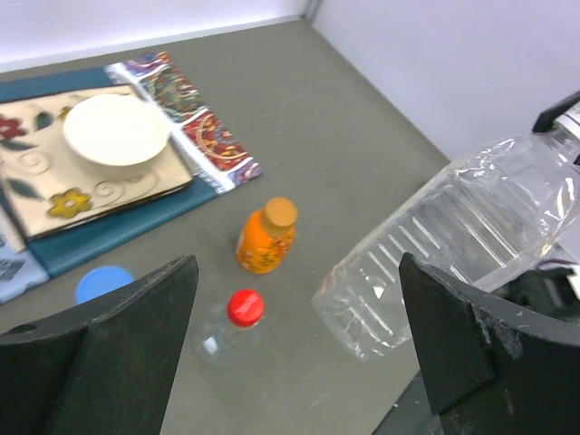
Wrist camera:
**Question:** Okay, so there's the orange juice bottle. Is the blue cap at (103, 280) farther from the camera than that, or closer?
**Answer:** closer

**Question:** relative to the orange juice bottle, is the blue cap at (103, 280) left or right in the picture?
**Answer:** left

